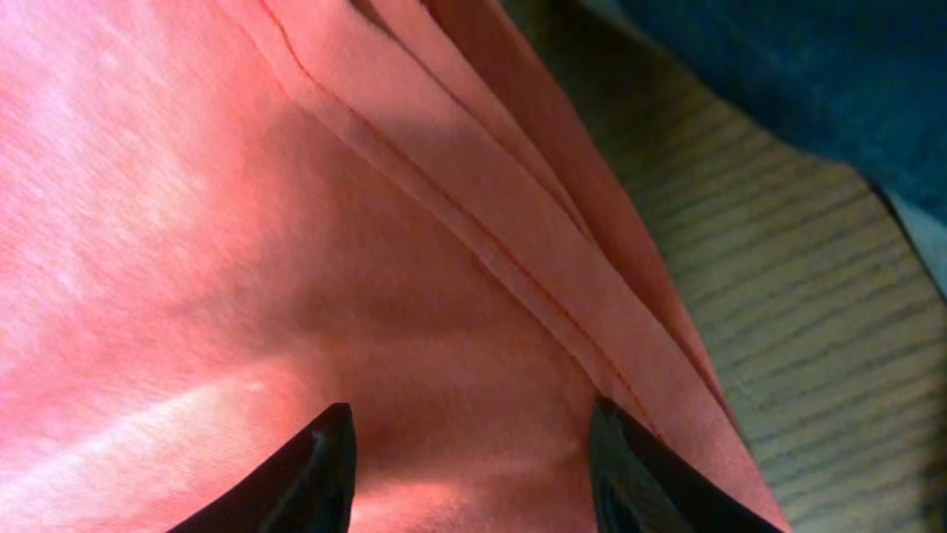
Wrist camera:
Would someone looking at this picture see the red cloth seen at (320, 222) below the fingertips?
no
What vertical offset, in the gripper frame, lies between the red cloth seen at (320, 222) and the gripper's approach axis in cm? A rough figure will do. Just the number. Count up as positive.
+4
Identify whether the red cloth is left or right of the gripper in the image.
left
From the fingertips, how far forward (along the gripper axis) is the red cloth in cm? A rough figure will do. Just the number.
2
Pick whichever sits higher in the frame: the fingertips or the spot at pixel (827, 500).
the fingertips
